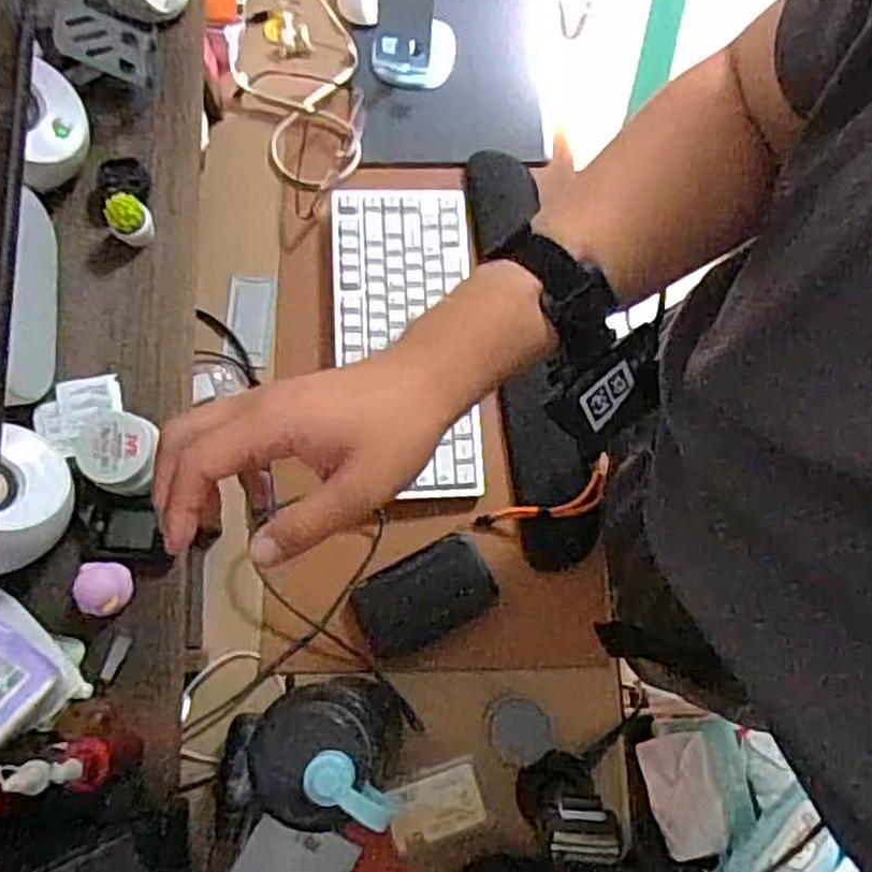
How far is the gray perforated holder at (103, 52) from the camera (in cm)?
71.2
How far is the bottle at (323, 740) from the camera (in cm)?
59.7
